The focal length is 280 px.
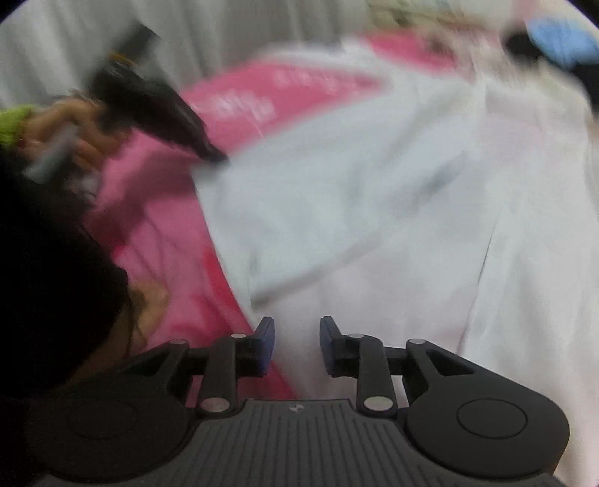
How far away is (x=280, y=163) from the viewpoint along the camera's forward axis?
11.33 inches

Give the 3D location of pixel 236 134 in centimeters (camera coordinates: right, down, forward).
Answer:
(-8.0, -15.6, 33.3)

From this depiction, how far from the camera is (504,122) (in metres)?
0.29

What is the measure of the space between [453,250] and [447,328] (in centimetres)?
6.7

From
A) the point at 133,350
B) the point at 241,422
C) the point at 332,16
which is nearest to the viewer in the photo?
the point at 241,422

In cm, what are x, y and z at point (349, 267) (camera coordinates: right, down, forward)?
(3.8, 0.8, 21.0)

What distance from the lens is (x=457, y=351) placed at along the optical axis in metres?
0.16

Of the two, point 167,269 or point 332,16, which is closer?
point 167,269

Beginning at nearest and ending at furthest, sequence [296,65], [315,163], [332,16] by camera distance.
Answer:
[315,163], [296,65], [332,16]

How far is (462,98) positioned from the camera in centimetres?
33.4

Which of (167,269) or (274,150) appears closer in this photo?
(167,269)

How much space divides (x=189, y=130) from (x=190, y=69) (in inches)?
47.12

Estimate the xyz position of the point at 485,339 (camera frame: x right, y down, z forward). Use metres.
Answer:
(0.128, 0.057, 0.156)

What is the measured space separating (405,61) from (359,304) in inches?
20.14

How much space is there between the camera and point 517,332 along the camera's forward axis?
0.493ft

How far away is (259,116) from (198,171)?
121mm

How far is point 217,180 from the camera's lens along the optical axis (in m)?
0.29

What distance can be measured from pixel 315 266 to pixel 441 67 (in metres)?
0.52

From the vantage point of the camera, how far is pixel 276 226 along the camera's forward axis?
241 millimetres

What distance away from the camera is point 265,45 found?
43.16 inches

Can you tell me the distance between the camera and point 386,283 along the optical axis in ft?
0.65

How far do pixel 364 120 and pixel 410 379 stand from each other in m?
0.32

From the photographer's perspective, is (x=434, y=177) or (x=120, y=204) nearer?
(x=434, y=177)
